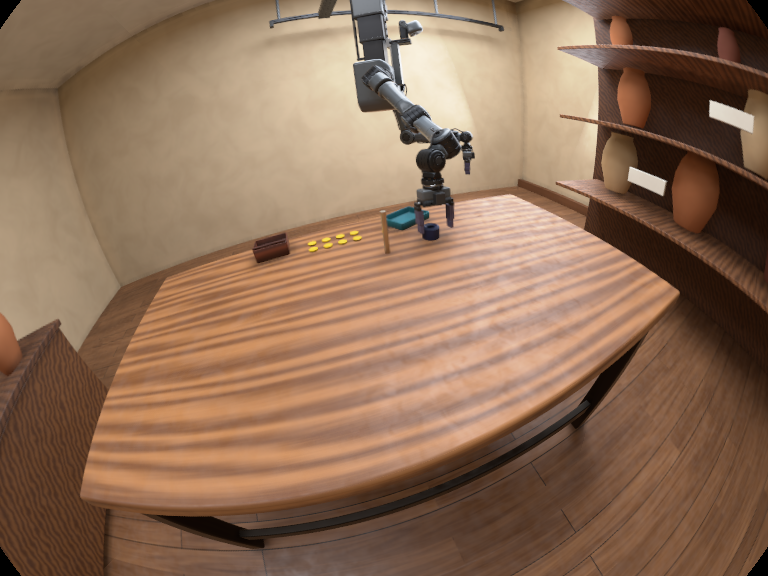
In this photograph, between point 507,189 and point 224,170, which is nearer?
point 224,170

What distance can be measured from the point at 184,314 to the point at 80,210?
371.2cm

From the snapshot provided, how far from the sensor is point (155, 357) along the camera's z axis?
0.532 metres

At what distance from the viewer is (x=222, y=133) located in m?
2.411

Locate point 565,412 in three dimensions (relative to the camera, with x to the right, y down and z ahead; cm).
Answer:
(86.1, 59.1, 103.8)

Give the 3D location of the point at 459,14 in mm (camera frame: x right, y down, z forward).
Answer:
(977, -3541, 2276)

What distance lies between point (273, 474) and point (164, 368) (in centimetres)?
41.2

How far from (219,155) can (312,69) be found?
4.650ft

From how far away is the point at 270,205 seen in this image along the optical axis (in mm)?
3057

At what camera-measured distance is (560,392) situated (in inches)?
14.85

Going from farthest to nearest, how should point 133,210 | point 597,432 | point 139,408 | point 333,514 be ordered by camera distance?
point 133,210, point 597,432, point 333,514, point 139,408

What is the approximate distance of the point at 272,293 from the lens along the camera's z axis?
710 millimetres

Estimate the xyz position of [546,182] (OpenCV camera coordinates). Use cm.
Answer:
(240.0, -155.8, 343.9)

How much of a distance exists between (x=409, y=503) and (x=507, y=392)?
601 mm

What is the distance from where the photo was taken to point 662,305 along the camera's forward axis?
1.552 ft

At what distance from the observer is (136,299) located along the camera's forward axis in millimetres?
2388

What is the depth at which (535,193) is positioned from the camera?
142.80 inches

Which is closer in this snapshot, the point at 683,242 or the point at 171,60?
the point at 683,242

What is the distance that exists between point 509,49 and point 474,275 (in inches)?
166.51

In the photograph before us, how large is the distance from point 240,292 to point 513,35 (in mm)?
4687

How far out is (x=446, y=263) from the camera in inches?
29.02

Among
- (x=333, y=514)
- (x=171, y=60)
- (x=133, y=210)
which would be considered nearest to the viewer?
(x=333, y=514)

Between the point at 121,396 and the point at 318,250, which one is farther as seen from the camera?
the point at 318,250
